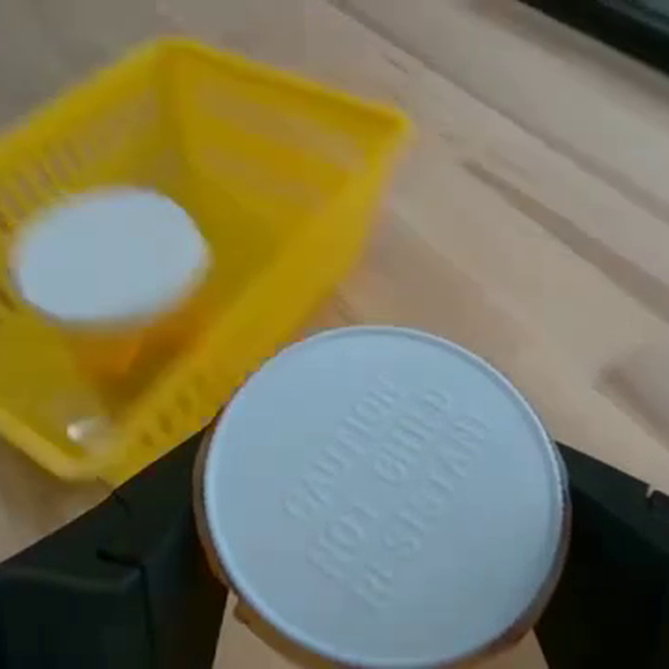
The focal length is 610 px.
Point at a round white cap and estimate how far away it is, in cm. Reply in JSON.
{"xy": [112, 251], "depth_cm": 14.6}
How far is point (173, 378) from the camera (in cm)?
13.5
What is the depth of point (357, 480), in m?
0.07
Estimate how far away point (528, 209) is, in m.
0.26
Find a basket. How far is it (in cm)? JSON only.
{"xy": [190, 123], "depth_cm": 24.8}
